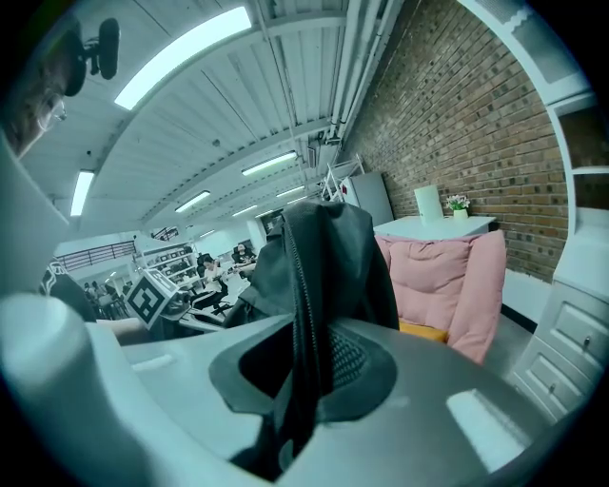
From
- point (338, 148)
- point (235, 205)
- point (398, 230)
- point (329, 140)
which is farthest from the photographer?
point (235, 205)

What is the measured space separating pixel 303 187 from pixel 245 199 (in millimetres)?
1778

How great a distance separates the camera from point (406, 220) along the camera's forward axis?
5.041ft

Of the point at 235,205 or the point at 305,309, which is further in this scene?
the point at 235,205

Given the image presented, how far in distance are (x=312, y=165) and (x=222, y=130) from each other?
8.531ft

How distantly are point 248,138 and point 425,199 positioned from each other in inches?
114.28

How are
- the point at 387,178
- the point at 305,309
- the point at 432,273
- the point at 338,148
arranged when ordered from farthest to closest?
the point at 338,148 > the point at 387,178 > the point at 432,273 > the point at 305,309

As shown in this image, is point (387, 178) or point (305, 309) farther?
point (387, 178)

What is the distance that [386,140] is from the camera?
150.5 cm

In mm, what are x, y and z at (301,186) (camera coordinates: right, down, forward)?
(-116, -1740, 4199)

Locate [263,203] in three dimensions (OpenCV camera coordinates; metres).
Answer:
(-1.264, -1.239, 4.165)

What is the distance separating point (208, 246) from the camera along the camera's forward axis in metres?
4.057

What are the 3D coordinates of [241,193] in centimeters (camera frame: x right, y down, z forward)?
(-189.9, -150.7, 395.6)

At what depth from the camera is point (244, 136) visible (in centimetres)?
212.3

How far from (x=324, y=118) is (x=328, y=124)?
6.44 inches

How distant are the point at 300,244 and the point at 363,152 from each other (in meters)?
2.937

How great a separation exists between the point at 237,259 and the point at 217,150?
2282mm

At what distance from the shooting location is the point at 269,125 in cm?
207.4

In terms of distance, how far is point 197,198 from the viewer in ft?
9.453

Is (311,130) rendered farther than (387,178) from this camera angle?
Yes

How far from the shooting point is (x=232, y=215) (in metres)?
4.057

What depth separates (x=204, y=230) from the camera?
398.6 cm

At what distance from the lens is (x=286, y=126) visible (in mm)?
2273
